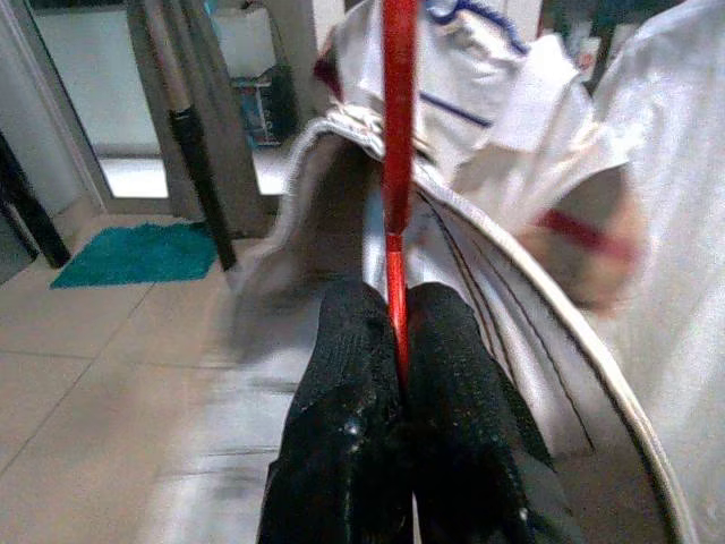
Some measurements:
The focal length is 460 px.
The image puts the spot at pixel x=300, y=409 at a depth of 6.2 cm.
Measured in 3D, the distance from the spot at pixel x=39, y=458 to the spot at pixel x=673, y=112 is 119.0 cm.
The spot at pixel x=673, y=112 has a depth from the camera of 43.0 cm.
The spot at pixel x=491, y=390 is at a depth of 6.2 cm.
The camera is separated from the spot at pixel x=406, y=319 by 7.9 cm.
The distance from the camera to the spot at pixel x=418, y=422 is 6.3 cm.
